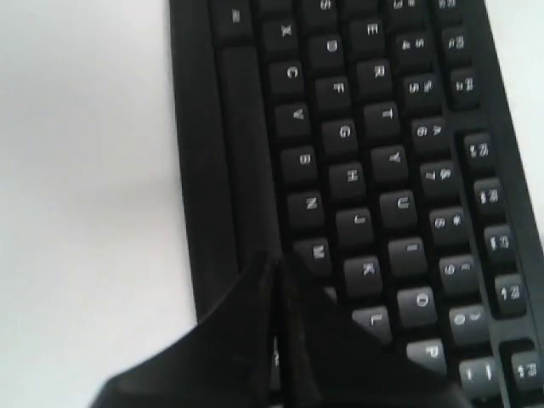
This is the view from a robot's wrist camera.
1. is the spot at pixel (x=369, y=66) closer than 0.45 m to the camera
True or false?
True.
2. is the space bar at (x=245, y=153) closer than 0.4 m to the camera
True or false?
True.
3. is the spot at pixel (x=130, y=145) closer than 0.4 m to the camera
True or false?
True.
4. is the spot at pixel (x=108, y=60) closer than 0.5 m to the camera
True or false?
True.
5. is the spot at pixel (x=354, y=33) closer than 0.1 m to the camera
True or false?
False.
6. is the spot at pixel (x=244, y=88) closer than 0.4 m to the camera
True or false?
True.
